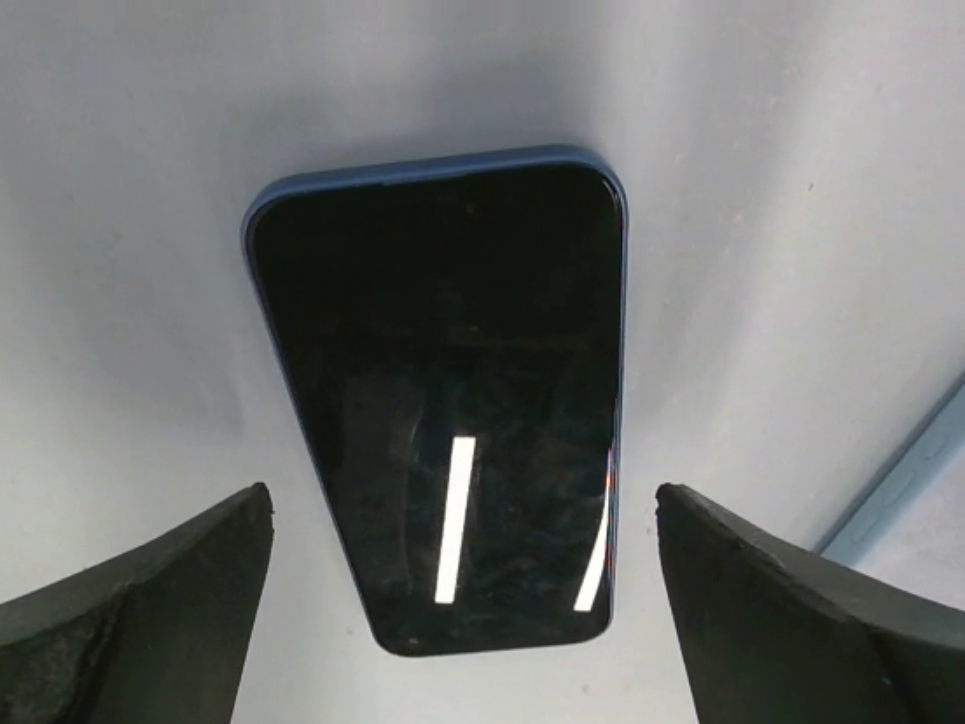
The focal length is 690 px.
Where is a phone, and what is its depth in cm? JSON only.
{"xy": [443, 296], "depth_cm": 13.4}
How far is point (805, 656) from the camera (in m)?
0.085
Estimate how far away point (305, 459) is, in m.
0.168
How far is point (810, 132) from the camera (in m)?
0.124
